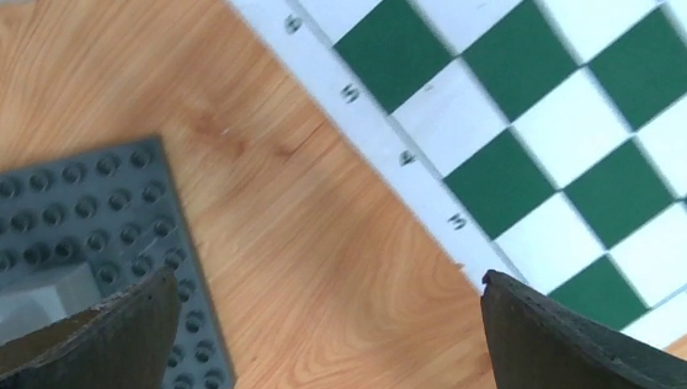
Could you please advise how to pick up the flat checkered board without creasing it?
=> Lift gently by its edges.
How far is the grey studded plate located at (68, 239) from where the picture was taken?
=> Somewhere near 9.4 inches.
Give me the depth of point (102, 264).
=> I'd estimate 9.5 inches.
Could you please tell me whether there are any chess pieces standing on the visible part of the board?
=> No, there are no chess pieces on the visible part of the board.
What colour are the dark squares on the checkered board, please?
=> The dark squares are green.
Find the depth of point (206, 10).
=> Roughly 8.8 inches.
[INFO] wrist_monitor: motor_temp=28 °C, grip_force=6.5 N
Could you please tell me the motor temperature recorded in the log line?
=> 28 °C
